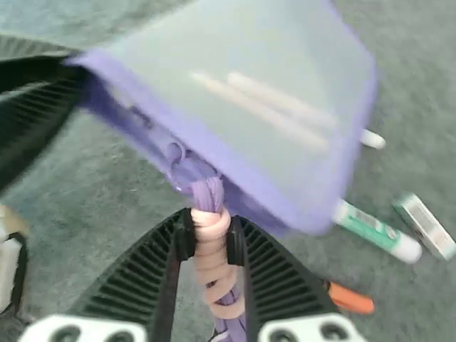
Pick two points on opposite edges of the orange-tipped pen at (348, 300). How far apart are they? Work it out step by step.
True size ≈ 1.6 cm
Edge pixels: (345, 308), (352, 291)
Size in pixels = √((352 - 345)² + (308 - 291)²) = 18 px
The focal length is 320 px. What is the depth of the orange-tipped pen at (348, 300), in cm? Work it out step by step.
Depth = focal length · true size / size in pixels = 320 · 1.6 / 18 = 28.4 cm
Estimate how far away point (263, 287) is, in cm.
9.0
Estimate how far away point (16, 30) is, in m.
0.263
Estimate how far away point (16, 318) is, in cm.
25.8
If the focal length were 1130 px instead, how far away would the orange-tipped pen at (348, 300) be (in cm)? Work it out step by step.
Depth = focal length · true size / size in pixels = 1130 · 1.6 / 18 = 100.4 cm
